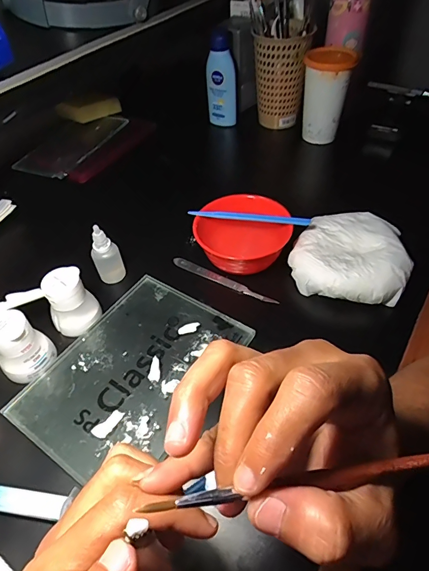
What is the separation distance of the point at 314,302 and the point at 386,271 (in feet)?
0.270

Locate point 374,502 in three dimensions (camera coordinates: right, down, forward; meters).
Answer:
(0.064, 0.087, 0.154)

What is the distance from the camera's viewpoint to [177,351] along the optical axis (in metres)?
0.380

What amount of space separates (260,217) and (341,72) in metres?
0.286

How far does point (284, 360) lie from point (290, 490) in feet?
0.170

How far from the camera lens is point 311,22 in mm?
596

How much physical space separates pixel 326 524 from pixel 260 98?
26.13 inches

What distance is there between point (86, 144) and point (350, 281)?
51.4 centimetres

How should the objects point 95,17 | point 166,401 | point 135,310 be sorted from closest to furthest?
1. point 166,401
2. point 135,310
3. point 95,17

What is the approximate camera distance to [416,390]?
0.261m

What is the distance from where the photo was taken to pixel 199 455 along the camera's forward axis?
0.180m

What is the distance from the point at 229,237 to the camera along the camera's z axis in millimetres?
459

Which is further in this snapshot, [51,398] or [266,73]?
[266,73]

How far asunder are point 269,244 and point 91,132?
436 mm

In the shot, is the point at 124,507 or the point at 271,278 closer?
the point at 124,507

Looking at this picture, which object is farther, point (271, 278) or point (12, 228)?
point (12, 228)

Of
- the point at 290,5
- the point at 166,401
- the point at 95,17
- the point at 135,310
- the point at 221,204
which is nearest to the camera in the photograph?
the point at 166,401

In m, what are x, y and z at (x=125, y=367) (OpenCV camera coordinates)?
(-0.086, 0.080, 0.370)

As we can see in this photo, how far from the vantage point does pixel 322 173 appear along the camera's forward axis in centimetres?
71.8

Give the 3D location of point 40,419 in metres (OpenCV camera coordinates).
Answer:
(-0.157, 0.121, 0.345)

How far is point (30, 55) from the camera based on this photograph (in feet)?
1.851

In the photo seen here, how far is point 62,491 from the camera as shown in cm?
29.8

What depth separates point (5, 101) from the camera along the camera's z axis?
67.7 centimetres
